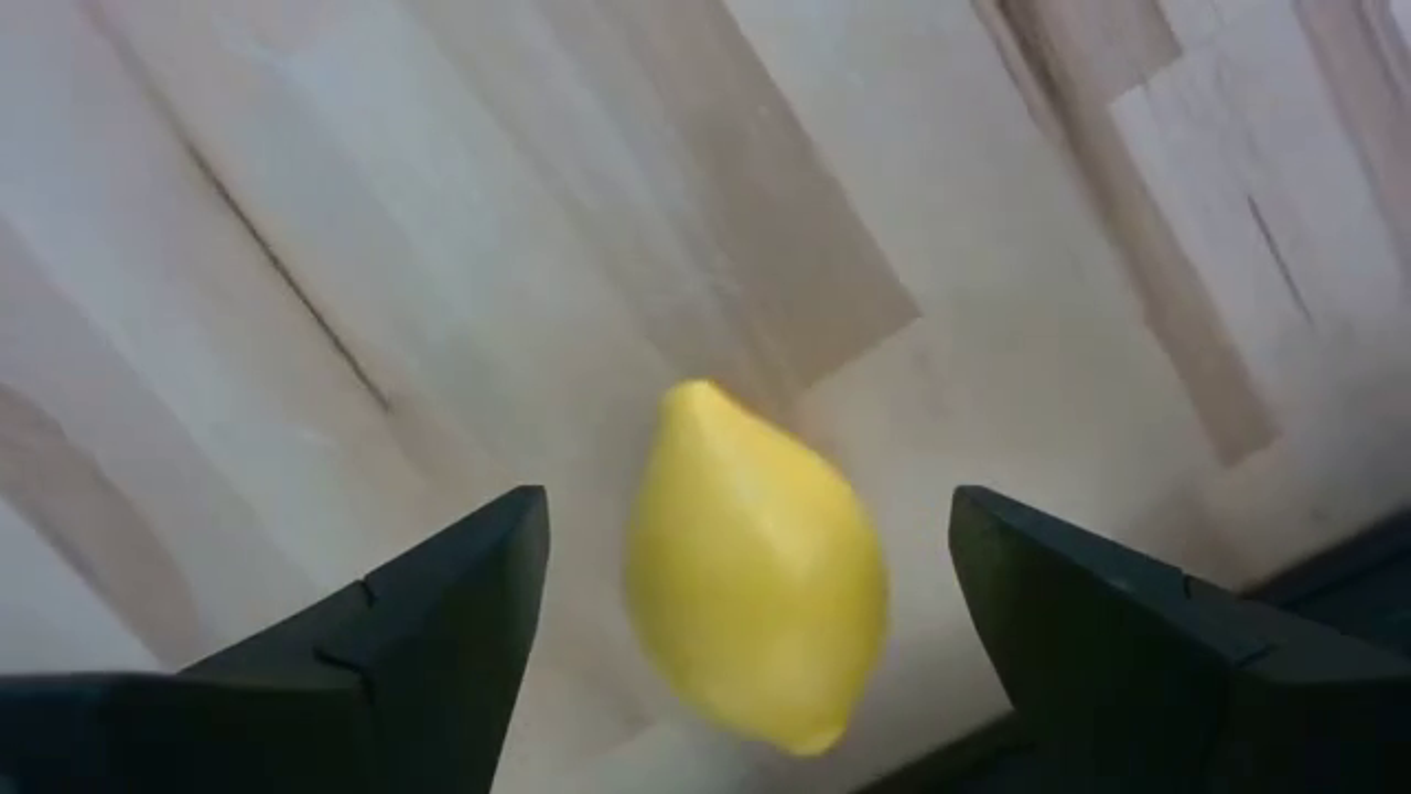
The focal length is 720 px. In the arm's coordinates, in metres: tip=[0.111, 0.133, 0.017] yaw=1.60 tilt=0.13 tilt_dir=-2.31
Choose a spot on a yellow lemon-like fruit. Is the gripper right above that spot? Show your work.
Yellow lemon-like fruit: at (757, 574)
Where the gripper would land: (771, 515)
Gap right in the image ≈ -0.001 m
Gap up in the image ≈ -0.007 m
Image right, in the arm's axes = (cos(yaw), sin(yaw)) = (cos(1.60), sin(1.60)) = (-0.029, 1.000)
Image up, in the arm's axes = (-sin(yaw), cos(yaw)) = (-1.000, -0.029)
Move = gap right × image right + gap up × image up = -0.001 × (-0.029, 1.000) + (-0.007) × (-1.000, -0.029) = (0.007, -0.001) m
Goal = tip + move = (0.111, 0.133) + (0.007, -0.001) = (0.118, 0.132) m
Length of the move = √(0.007² + (-0.001)²) = 0.007 m
Lined up (within 0.02 m)? 0.007 < 0.02, so yes
